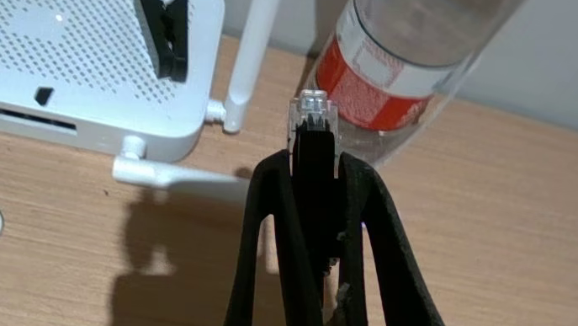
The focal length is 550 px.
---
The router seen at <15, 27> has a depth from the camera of 30.1 cm.
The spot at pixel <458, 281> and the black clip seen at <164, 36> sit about 23.4 cm from each other.
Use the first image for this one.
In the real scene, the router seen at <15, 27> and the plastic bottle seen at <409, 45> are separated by 21.5 cm, point to point.
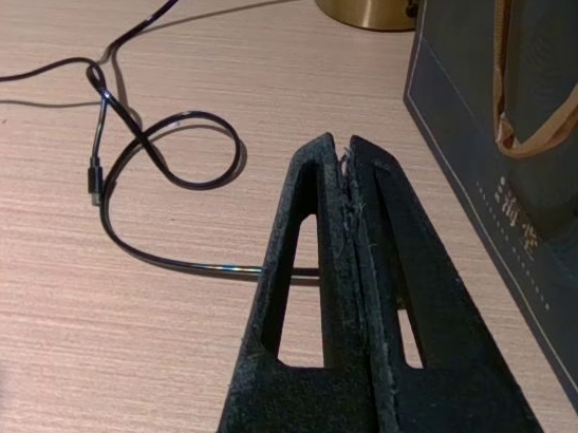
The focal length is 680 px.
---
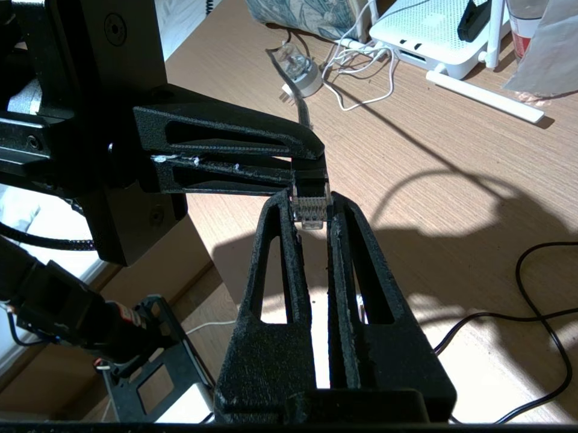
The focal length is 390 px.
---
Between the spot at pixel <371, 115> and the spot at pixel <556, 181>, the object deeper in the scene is the spot at pixel <371, 115>.
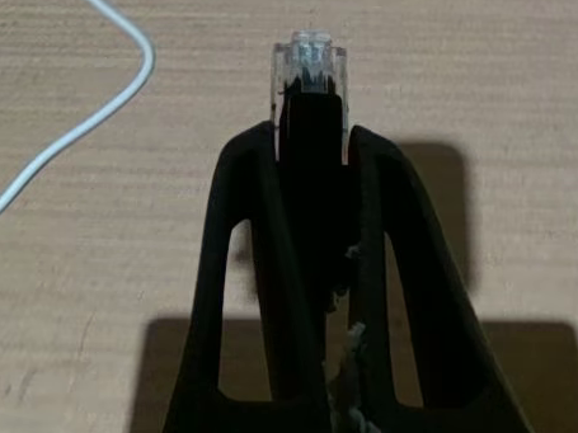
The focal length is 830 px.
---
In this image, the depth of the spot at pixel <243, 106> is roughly 25.3 cm.
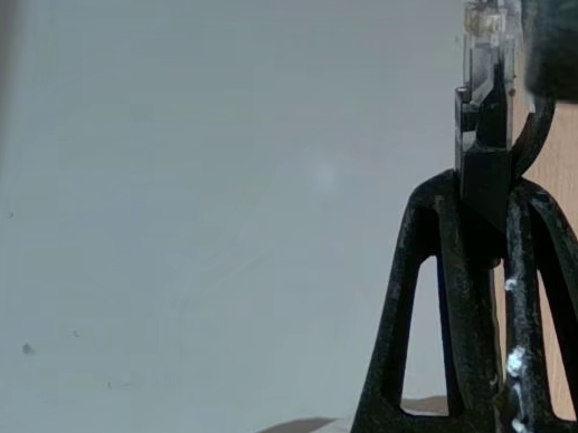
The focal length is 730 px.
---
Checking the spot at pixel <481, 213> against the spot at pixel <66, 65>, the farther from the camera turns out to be the spot at pixel <66, 65>.
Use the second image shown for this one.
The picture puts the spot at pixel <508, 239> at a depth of 35.7 cm.
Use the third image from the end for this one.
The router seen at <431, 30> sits 53.7 cm from the camera.
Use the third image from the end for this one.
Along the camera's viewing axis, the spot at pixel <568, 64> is 39.8 cm out.
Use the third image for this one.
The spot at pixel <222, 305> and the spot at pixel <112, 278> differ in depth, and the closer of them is the spot at pixel <112, 278>.
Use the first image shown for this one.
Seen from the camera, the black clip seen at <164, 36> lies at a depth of 31.7 cm.
